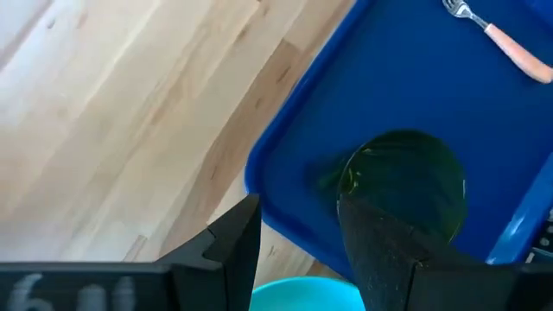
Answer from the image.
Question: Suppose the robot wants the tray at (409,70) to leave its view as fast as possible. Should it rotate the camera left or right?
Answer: left

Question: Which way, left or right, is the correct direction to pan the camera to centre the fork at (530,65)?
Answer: right

